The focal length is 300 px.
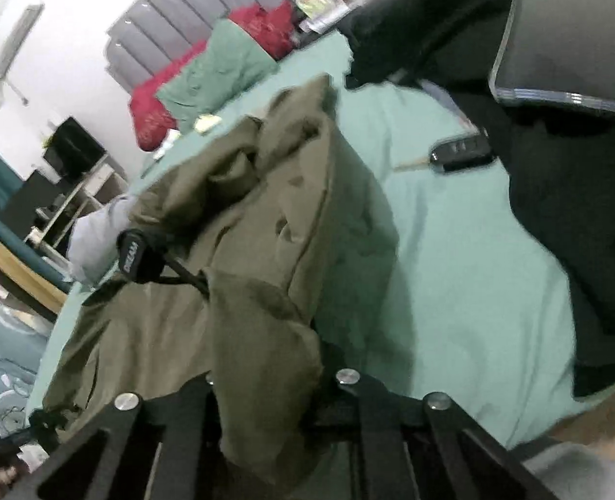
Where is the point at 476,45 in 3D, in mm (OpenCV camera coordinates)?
(202, -229, 239)

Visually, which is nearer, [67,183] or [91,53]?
[91,53]

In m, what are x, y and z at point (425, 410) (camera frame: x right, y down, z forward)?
(0.033, 0.043, 0.067)

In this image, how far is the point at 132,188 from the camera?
1.38 metres

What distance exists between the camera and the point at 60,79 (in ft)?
4.77

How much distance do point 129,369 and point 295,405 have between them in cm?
32.3

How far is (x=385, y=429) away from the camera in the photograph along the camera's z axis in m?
0.06

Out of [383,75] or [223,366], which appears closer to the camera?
[223,366]

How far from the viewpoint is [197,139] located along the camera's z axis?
3.525 feet

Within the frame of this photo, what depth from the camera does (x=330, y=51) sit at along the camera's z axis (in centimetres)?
84.4

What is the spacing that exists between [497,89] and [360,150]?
210 millimetres

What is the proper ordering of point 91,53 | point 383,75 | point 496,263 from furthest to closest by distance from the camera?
1. point 91,53
2. point 383,75
3. point 496,263

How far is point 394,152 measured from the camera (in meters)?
0.33

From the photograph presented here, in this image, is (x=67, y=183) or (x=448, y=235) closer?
(x=448, y=235)

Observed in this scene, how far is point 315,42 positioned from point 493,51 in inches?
44.17

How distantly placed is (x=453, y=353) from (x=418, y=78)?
1.245 ft

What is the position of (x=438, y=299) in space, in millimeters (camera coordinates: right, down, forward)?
(96, 36, 202)

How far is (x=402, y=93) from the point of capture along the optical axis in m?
0.40

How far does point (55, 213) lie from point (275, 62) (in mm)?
1736

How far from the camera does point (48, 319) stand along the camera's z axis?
145.9 centimetres

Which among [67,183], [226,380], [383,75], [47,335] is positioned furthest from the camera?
[67,183]

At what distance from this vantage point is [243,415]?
68 mm

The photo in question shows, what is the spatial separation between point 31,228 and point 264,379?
7.863ft
